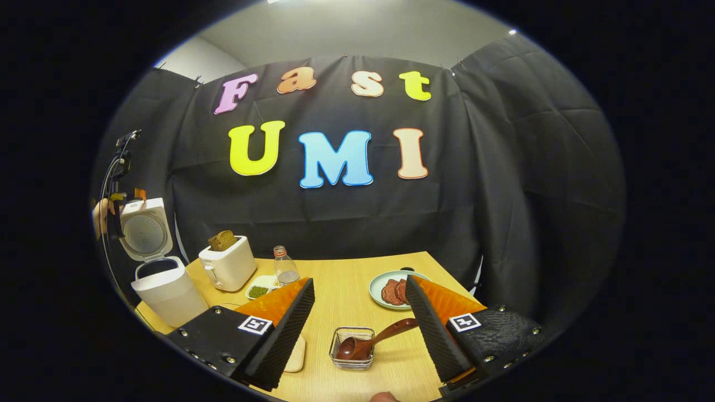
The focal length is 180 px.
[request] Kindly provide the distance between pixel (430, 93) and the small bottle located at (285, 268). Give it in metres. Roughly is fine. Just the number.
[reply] 1.14
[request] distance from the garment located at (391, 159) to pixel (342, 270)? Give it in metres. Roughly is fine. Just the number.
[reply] No garment in view
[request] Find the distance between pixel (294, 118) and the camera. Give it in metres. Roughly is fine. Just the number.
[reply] 0.76
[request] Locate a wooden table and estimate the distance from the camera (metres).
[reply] (346, 302), 0.43 m
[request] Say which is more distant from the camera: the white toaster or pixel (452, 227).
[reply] pixel (452, 227)
